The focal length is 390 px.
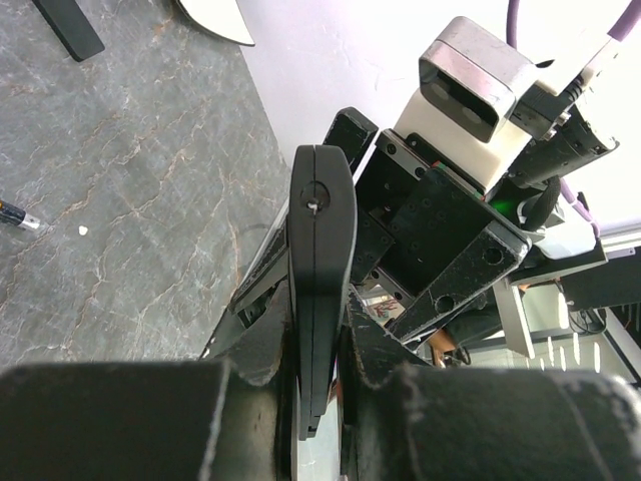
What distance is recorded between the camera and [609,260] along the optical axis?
88.3 centimetres

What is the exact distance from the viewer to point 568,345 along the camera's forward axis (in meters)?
4.099

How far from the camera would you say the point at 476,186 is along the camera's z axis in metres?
0.196

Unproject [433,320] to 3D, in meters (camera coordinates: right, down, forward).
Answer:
(0.052, 0.038, 0.191)

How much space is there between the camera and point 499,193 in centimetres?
29.0

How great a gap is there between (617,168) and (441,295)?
70.1 cm

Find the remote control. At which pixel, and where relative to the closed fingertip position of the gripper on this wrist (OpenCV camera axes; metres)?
(321, 251), offset (0.001, -0.018, -0.073)

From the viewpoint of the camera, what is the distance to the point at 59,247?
0.813ft

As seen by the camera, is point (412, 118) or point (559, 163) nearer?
point (412, 118)

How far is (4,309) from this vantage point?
8.24 inches

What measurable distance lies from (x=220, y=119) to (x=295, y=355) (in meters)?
0.465

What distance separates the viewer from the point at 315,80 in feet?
2.215

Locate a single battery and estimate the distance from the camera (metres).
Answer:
(10, 213), 0.215 metres

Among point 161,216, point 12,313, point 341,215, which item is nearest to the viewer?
point 341,215

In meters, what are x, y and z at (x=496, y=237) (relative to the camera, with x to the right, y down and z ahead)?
(0.076, -0.002, 0.175)

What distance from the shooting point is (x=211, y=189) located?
445mm

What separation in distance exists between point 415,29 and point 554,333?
442.4 centimetres

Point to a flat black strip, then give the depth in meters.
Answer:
[68, 25], 0.292 meters

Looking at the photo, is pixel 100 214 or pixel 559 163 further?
pixel 100 214

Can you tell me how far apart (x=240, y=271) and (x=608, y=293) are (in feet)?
2.788
